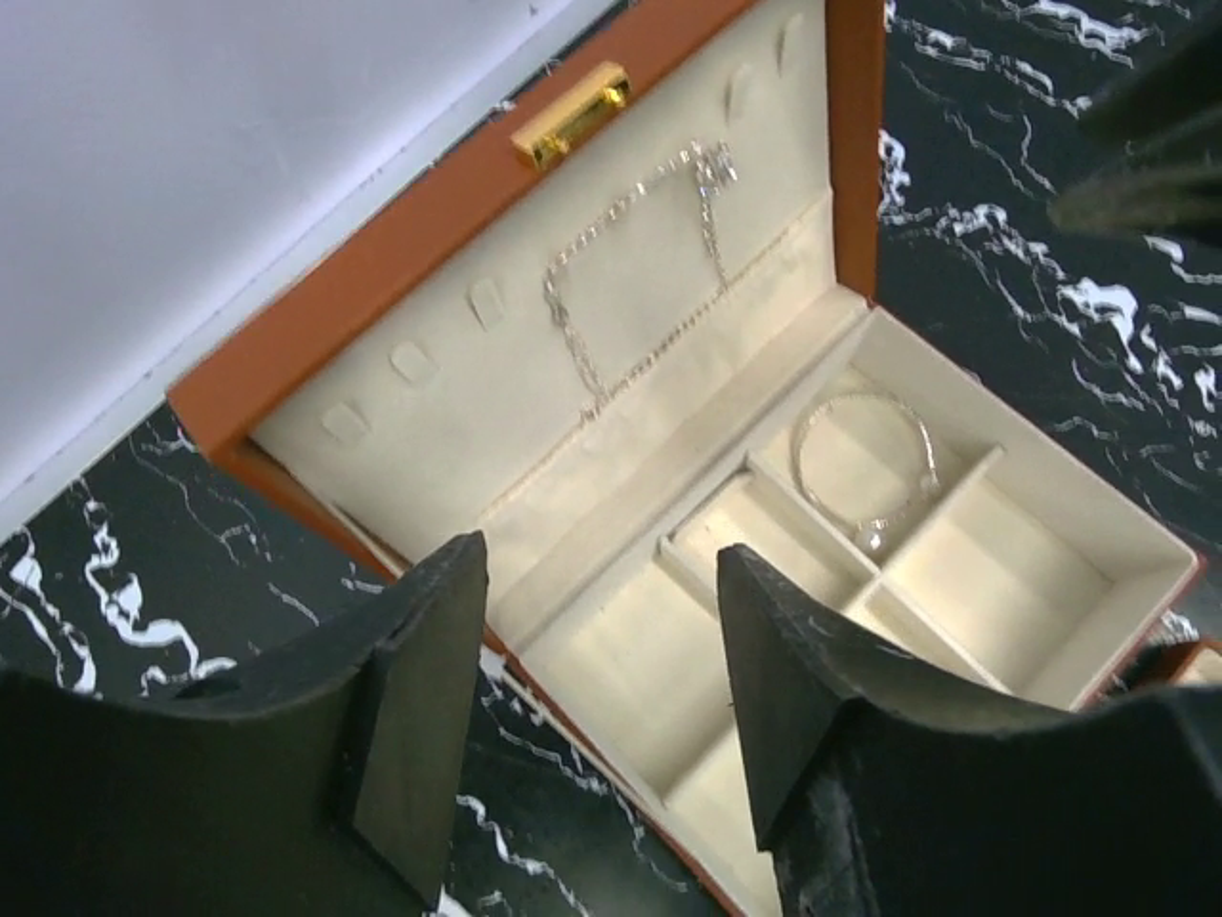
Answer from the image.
<question>Taking image rows numbered from the bottom, is the row of the marble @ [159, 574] minus the row of the gold clasp negative or positive?
(A) positive
(B) negative</question>
<answer>B</answer>
<question>If the gold clasp and the marble were packed into a tray keeping their left-to-right order from the photo, which end would the marble go in, right or left?
(A) right
(B) left</question>
<answer>B</answer>
<question>If this photo were rotated a quarter turn counterclockwise, would the gold clasp end up below or above the marble?
(A) above
(B) below</question>
<answer>A</answer>
<question>If a depth map placed the gold clasp at the distance where the marble really is, would the mapped distance for the gold clasp be too high or too low?
(A) too low
(B) too high</question>
<answer>B</answer>
